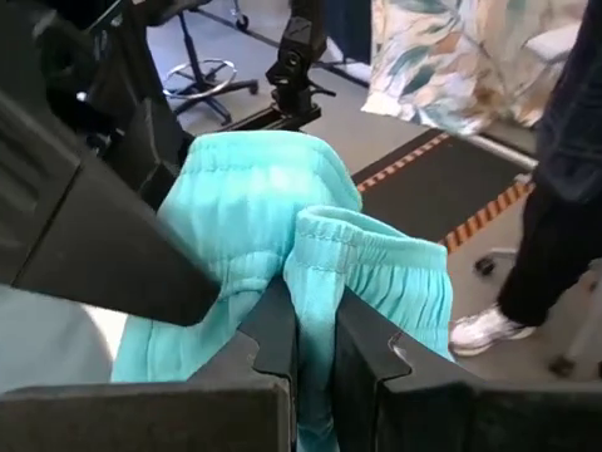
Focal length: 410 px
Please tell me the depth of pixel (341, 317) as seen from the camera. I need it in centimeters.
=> The camera is 8.2 cm from pixel (341, 317).
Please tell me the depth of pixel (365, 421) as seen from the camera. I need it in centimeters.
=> The camera is 6.4 cm from pixel (365, 421).
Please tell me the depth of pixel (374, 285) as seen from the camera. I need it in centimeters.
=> The camera is 10.6 cm from pixel (374, 285).
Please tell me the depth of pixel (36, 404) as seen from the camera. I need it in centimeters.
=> The camera is 3.4 cm from pixel (36, 404).
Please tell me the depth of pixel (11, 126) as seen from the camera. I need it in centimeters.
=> The camera is 7.8 cm from pixel (11, 126).
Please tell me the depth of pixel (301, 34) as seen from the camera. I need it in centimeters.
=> The camera is 62.5 cm from pixel (301, 34).
